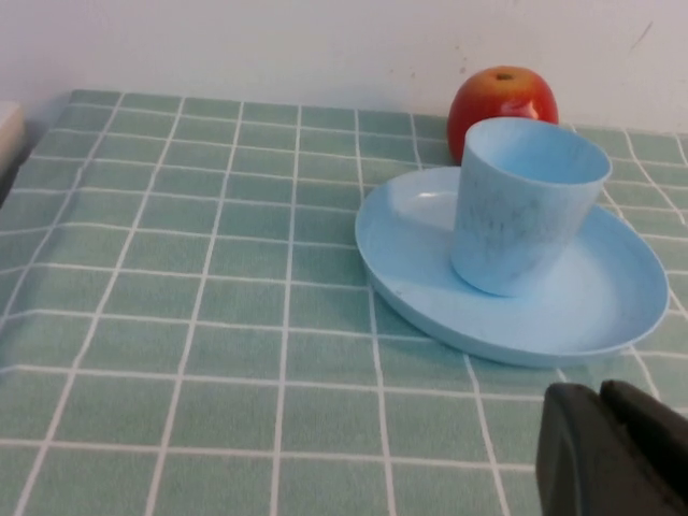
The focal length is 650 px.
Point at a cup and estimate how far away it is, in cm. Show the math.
Position in the image: (505, 212)
Endpoints: (516, 294), (543, 121)
Apparent size = √((543 - 516)² + (294 - 121)²) = 175 px
True size ≈ 10.3 cm
Depth = focal length × true size / apparent size = 650 × 10.3 / 175 = 38.3 cm
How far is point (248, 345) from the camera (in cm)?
34.0
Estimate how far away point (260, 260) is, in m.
0.398
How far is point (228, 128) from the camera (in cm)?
52.9
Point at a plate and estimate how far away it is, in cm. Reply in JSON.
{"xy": [603, 298], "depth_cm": 39.8}
